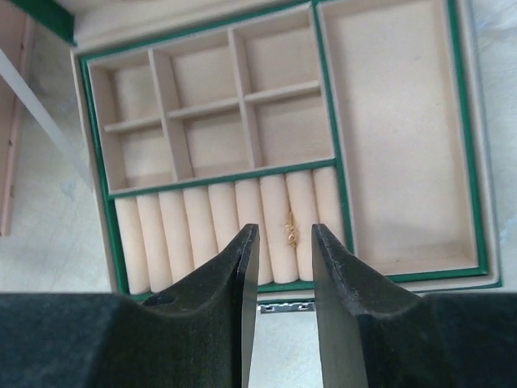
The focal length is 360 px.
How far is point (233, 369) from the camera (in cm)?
8.0
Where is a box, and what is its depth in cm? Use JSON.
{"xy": [285, 113], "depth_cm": 21.4}
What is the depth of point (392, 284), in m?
0.085
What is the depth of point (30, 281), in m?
0.317
